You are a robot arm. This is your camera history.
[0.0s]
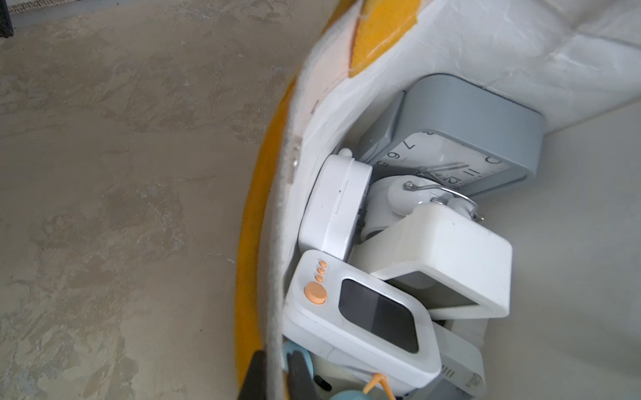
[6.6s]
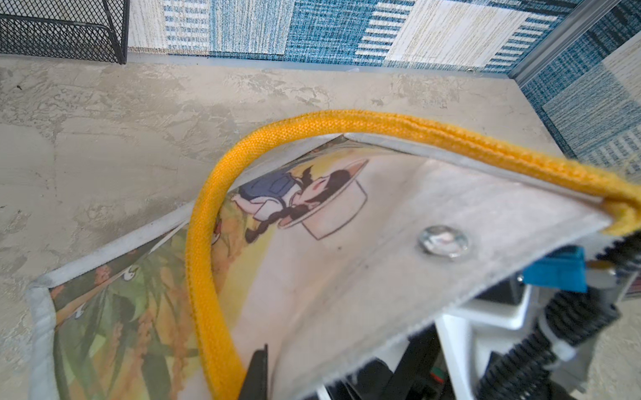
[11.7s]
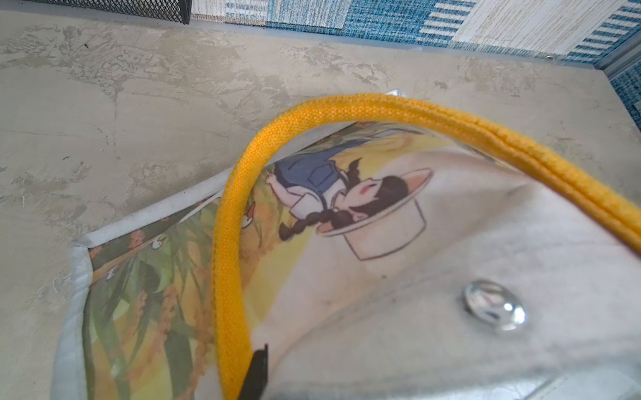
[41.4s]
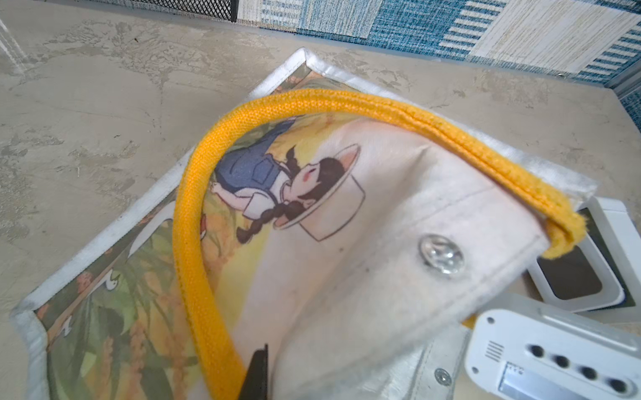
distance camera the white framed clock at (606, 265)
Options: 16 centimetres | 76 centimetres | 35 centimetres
35 centimetres

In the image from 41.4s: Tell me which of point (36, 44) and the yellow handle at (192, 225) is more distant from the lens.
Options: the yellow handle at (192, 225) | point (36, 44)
point (36, 44)

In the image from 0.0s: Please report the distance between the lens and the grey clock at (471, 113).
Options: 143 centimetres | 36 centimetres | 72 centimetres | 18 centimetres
18 centimetres

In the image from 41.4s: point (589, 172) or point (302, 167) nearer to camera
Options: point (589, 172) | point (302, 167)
point (302, 167)

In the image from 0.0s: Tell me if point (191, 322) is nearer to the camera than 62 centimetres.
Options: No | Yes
Yes

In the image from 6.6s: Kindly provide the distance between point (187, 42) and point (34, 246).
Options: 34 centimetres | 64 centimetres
34 centimetres

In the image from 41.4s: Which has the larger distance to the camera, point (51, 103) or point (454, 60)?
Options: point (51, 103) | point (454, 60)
point (454, 60)

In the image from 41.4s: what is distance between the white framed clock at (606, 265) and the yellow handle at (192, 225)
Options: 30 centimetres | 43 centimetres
43 centimetres

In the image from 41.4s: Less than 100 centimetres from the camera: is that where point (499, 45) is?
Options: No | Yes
Yes

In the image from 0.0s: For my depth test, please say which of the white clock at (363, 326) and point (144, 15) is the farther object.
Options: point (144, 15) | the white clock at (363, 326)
point (144, 15)

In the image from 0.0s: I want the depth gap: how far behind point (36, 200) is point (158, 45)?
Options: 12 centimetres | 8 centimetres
8 centimetres

